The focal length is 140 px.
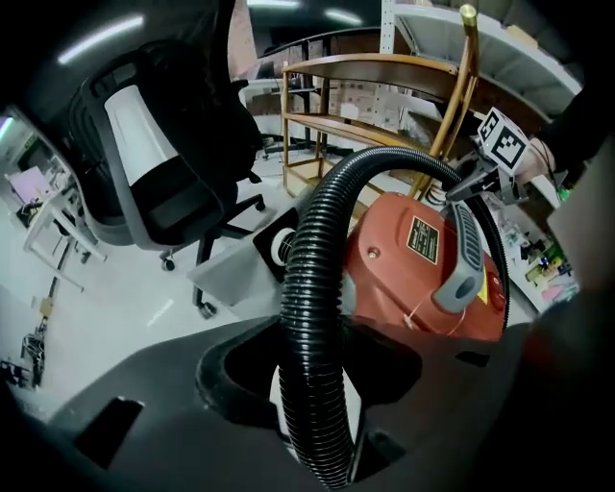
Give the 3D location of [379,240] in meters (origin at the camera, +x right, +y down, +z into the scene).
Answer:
(0.069, -0.005, 0.136)

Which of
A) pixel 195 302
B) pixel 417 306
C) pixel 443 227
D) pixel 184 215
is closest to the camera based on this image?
pixel 417 306

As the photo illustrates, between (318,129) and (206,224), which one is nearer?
(206,224)

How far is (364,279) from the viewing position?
129 millimetres

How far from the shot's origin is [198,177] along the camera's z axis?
0.217 metres

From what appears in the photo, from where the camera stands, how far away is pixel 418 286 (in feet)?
0.366

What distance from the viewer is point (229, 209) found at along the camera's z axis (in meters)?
0.334

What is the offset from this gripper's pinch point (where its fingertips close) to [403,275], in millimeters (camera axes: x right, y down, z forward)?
(78, -26, 8)

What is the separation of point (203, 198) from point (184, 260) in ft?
1.990

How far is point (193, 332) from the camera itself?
0.437 meters

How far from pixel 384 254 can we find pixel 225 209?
13.85 inches

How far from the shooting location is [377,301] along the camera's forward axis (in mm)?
120

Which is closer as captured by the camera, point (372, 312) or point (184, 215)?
point (372, 312)

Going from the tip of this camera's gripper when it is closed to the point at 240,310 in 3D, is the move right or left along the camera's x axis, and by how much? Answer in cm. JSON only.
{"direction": "left", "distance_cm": 12.6}

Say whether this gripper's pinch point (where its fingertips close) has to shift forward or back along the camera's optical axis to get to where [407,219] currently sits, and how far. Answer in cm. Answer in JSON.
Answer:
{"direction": "forward", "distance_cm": 4.3}

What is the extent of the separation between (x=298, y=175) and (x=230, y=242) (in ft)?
1.620

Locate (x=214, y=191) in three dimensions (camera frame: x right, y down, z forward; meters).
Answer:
(-0.193, -0.110, 0.255)

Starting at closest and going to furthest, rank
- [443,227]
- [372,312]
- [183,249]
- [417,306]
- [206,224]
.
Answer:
1. [417,306]
2. [372,312]
3. [443,227]
4. [206,224]
5. [183,249]

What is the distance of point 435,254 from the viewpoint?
13.0cm

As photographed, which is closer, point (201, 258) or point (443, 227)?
point (443, 227)

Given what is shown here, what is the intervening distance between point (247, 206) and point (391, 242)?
0.727m

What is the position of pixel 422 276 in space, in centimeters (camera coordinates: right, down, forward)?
(10.7, 2.9, 11.6)

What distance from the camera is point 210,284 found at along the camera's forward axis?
0.171m

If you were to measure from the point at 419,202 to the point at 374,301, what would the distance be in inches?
6.42

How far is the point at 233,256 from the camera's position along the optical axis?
0.568 ft

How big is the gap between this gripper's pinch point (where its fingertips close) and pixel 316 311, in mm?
33
